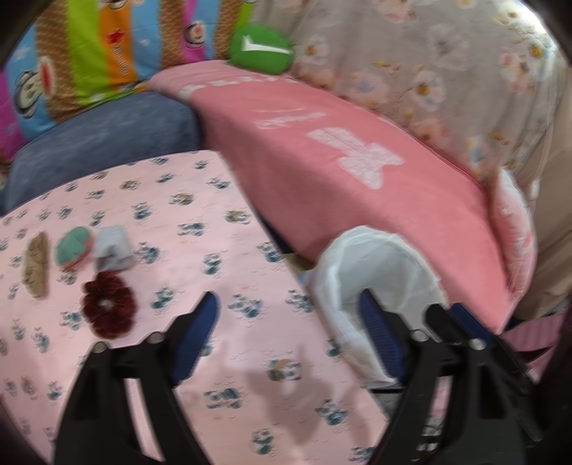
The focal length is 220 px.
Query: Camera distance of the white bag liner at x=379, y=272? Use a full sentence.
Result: Along the camera's viewing axis, the white bag liner at x=379, y=272 is 429 millimetres out.
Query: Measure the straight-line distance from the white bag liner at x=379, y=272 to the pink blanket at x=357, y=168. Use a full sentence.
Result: distance from the white bag liner at x=379, y=272 to the pink blanket at x=357, y=168 is roughly 226 millimetres
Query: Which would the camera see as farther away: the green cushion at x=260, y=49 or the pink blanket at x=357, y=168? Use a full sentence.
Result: Between the pink blanket at x=357, y=168 and the green cushion at x=260, y=49, the one that lies farther from the camera is the green cushion.
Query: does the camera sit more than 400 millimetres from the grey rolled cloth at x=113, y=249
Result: No.
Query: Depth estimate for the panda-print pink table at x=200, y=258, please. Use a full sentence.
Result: From where the picture was taken, the panda-print pink table at x=200, y=258 is about 278 millimetres away.
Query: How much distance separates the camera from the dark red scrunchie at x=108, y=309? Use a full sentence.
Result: The depth of the dark red scrunchie at x=108, y=309 is 189 millimetres.
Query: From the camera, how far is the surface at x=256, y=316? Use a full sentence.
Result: Looking through the camera, the surface at x=256, y=316 is about 248 millimetres away.
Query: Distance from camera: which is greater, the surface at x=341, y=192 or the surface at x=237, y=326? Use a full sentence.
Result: Seen from the camera, of the surface at x=341, y=192 and the surface at x=237, y=326 the further one is the surface at x=341, y=192.
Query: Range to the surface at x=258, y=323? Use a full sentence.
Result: The z-distance from the camera to the surface at x=258, y=323 is 242 millimetres.
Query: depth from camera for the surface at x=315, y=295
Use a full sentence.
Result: In camera coordinates, the surface at x=315, y=295 has a depth of 280 millimetres.
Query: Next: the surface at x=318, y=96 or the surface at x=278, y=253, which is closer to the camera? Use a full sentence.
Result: Weighing the surface at x=318, y=96 against the surface at x=278, y=253 for camera distance, the nearer is the surface at x=278, y=253.
